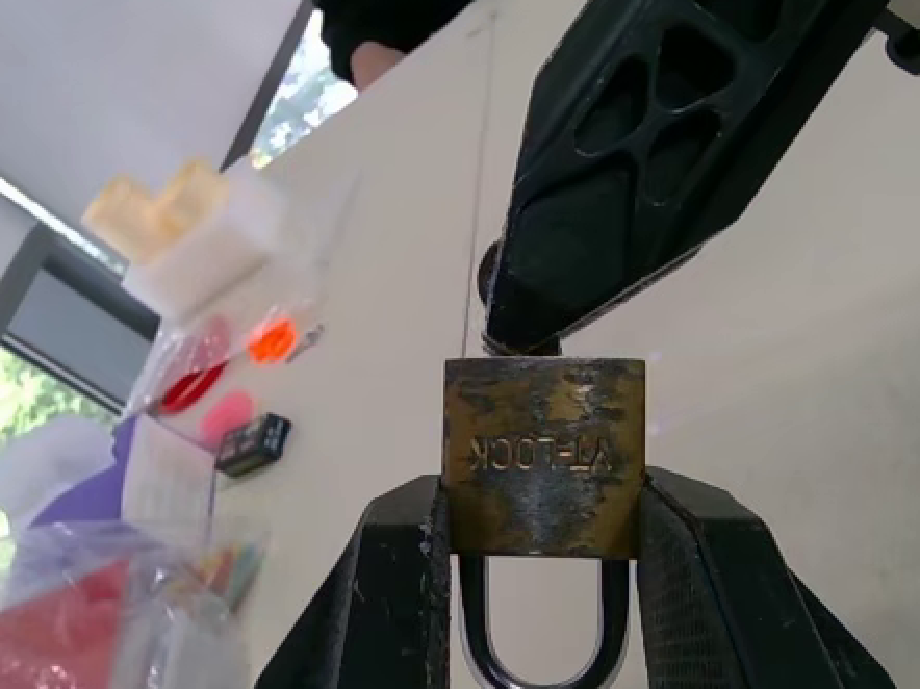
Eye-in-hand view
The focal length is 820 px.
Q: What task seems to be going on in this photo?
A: Gripping a padlock
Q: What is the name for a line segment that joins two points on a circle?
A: A chord
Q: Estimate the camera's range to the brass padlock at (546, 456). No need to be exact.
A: 102 millimeters
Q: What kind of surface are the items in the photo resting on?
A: They are on a smooth, pale cream tabletop.
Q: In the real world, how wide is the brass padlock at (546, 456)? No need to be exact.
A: 25 millimeters
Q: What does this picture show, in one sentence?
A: A worn brass padlock is held between black gripper jaws above a pale surface, with assorted small items and plastic bags off to the left.
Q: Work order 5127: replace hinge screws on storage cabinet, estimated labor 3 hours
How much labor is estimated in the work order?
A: 3 hours
